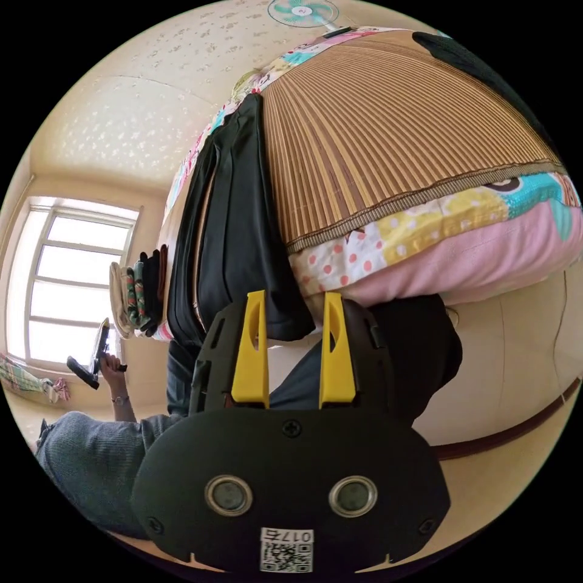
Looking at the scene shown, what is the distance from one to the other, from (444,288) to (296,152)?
266 millimetres

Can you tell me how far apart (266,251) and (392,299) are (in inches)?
5.68

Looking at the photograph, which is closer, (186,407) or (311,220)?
(311,220)

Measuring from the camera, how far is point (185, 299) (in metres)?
0.399

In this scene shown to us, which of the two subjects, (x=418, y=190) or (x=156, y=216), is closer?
(x=418, y=190)

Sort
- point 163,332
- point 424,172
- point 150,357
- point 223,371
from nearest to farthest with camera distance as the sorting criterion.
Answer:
point 223,371
point 424,172
point 163,332
point 150,357

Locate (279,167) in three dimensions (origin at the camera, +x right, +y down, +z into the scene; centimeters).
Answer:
(-2.2, -20.8, 22.6)

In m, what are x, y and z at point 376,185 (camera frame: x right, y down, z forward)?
(0.081, -0.109, 0.133)

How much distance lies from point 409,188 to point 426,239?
0.168 feet

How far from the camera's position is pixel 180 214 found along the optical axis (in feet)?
2.197

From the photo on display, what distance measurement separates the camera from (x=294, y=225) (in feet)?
0.633

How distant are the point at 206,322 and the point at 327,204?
0.308 meters

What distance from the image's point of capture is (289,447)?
0.039 m

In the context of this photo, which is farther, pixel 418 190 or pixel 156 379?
pixel 156 379

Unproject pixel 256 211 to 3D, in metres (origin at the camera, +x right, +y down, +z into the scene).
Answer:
(-0.052, -0.123, 0.221)

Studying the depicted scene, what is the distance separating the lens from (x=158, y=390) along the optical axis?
4.352 ft

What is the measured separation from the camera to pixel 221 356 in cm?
7.3

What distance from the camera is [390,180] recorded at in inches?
4.91

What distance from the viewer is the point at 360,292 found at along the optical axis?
0.155 m

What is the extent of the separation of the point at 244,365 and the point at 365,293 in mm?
128

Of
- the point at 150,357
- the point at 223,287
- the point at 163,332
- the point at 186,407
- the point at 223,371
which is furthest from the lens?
the point at 150,357

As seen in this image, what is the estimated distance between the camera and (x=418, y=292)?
13.2 cm

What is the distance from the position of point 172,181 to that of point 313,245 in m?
2.260
